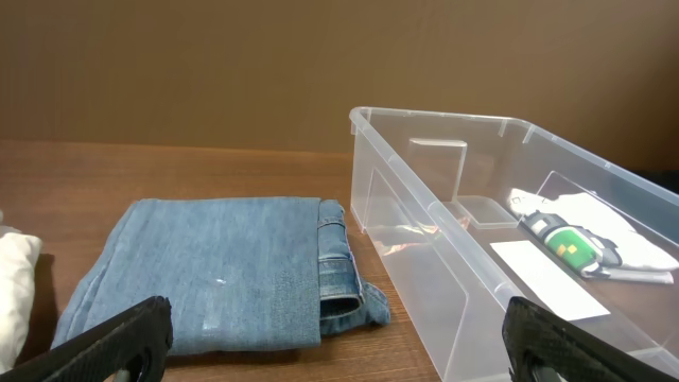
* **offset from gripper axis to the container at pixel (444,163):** 14.8 centimeters right, 10.9 centimeters down
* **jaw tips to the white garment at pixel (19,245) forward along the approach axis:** 17.5 centimeters
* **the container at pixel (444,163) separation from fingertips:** 43.2 centimeters
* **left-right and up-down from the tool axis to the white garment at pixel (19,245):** 27.9 centimeters left, 10.0 centimeters down
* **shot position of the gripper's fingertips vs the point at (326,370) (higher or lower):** higher
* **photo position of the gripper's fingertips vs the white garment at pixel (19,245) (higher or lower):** lower
